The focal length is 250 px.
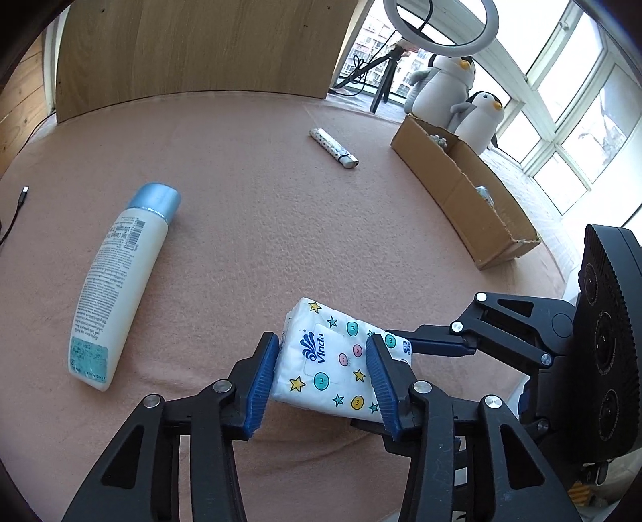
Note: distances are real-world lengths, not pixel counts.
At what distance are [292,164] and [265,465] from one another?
0.266 metres

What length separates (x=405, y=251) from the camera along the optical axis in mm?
232

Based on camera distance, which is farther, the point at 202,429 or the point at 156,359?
the point at 156,359

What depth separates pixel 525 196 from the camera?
706 mm

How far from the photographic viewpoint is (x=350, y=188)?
0.257 metres

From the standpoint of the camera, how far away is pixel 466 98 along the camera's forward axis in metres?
0.486

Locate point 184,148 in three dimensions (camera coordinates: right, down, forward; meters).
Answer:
(-0.149, -0.136, 0.213)

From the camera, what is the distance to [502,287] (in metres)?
0.269

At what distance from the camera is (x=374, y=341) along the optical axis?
4.48 inches

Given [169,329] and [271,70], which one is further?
[271,70]

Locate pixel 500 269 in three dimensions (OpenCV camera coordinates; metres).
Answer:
(0.260, -0.006, 0.291)

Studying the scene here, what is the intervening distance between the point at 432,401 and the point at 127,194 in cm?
25.9

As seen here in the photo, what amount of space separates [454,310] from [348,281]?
0.114m

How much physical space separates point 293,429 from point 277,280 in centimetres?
9.9

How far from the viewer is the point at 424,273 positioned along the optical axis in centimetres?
22.5

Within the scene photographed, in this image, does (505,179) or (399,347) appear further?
(505,179)

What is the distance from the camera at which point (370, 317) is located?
7.07 inches

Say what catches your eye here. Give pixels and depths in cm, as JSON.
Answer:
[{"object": "white Vinda tissue pack", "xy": [333, 361], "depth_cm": 11.1}, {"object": "white lotion bottle", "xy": [120, 277], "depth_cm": 10.7}, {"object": "patterned lighter", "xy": [333, 147], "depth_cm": 27.9}, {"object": "open cardboard box", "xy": [462, 189], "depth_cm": 26.4}]
